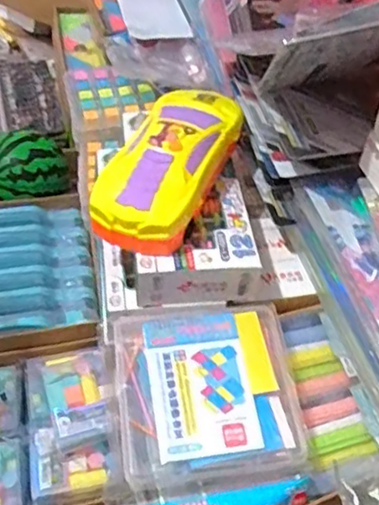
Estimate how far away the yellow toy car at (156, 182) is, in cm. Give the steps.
Endpoints: (209, 90), (123, 250)
Real span ~ 16.9 cm
Span in the image = sqrt((209 - 123)**2 + (250 - 90)**2) = 182 px
Focal length ~ 630 px
Distance = focal length * real span / span in the image = 630 * 16.9 / 182 = 58.5 cm
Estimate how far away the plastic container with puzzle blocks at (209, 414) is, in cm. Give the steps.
Endpoints: (113, 404), (300, 404)
Real span ~ 15.3 cm
Span in the image = 300 - 113 = 187 px
Distance = focal length * real span / span in the image = 630 * 15.3 / 187 = 51.5 cm
